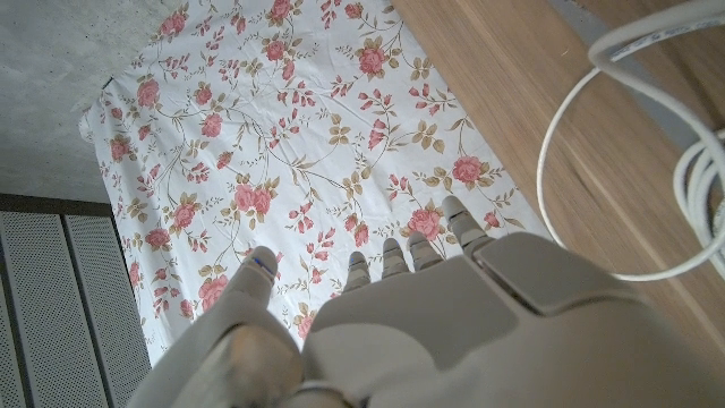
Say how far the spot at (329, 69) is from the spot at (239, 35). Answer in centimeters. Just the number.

28.6

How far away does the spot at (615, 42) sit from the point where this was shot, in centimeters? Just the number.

16.5

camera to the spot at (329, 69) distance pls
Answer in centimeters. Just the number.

55.4

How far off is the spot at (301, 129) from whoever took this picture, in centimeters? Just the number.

55.3

